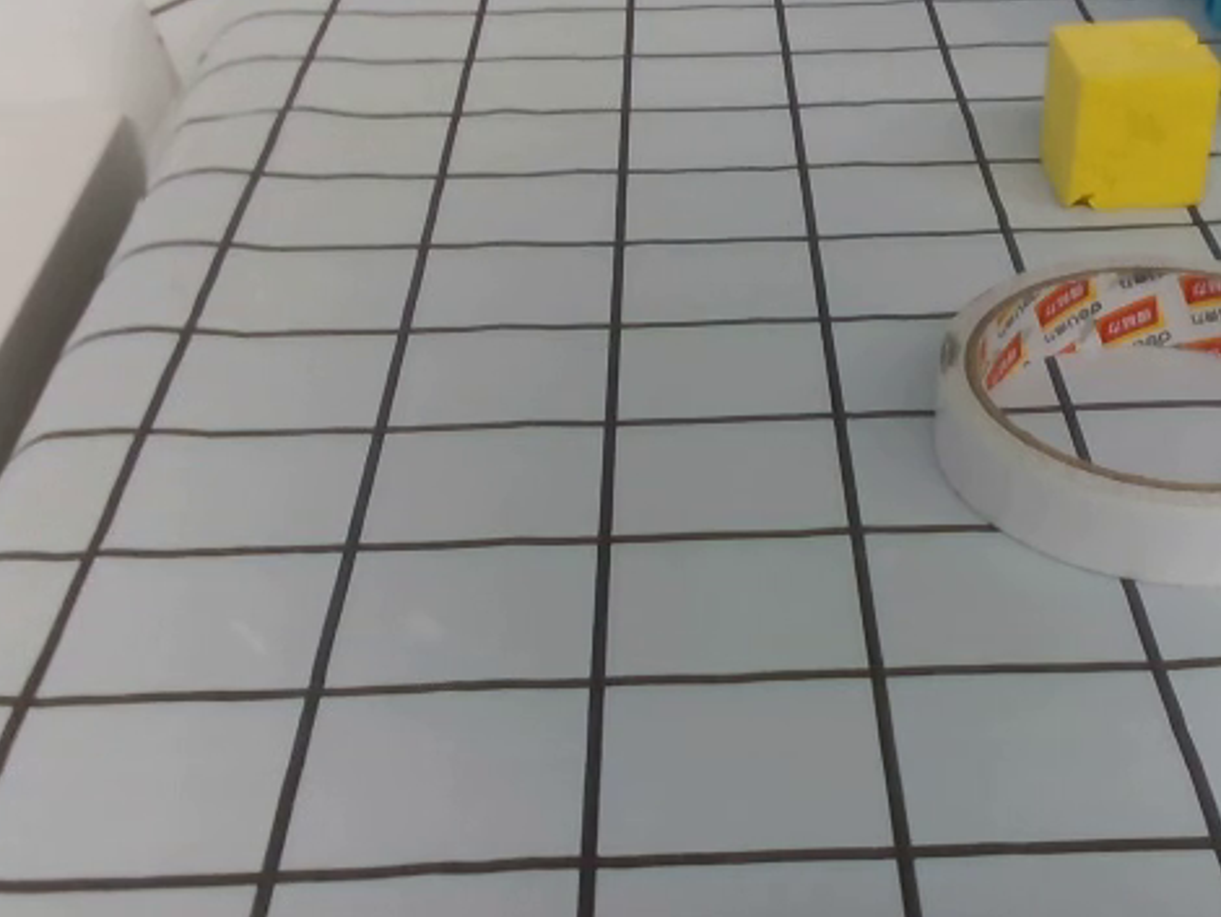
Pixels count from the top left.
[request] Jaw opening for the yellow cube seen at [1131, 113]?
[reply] 4.7cm
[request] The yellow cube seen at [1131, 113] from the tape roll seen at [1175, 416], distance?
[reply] 10.4cm
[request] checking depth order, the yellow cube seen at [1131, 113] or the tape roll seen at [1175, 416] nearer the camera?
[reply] the tape roll
